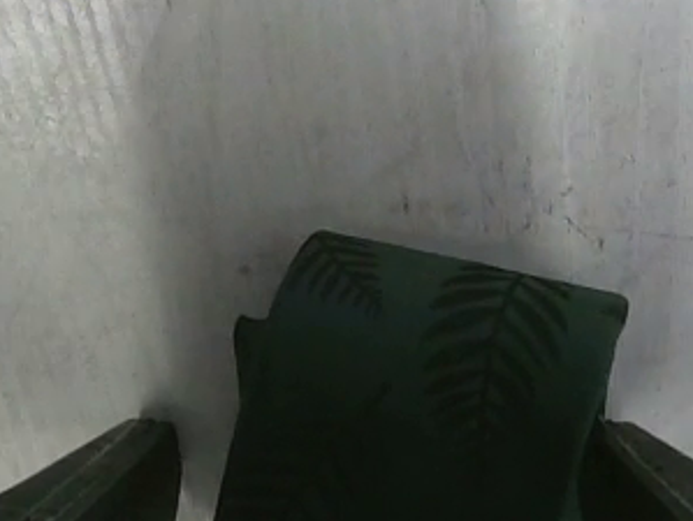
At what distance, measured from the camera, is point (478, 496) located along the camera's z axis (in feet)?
0.37

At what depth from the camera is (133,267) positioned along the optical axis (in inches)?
5.54

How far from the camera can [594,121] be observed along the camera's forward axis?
0.13 m

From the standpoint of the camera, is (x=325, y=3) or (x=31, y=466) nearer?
(x=325, y=3)

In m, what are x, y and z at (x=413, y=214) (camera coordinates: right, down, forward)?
(0.010, -0.007, 0.136)

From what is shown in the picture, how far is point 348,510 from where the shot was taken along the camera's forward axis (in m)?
0.12

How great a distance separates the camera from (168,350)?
146 mm

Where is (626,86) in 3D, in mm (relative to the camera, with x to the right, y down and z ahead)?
(39, -24, 128)

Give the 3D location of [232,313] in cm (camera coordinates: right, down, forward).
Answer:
(-1.8, 0.8, 14.3)

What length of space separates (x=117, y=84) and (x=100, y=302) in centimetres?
3.4

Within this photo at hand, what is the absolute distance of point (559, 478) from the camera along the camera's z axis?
11.4cm

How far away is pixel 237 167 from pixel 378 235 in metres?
0.02

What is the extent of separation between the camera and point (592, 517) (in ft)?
0.45

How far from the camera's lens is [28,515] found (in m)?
0.10

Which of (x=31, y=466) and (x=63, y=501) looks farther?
(x=31, y=466)

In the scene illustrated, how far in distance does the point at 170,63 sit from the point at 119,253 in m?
0.03

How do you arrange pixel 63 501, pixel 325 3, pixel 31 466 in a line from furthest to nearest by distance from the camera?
1. pixel 31 466
2. pixel 325 3
3. pixel 63 501

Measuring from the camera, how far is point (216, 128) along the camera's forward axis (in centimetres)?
13.2

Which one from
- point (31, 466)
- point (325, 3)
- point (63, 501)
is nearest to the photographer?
point (63, 501)

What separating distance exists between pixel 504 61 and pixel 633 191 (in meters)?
0.03
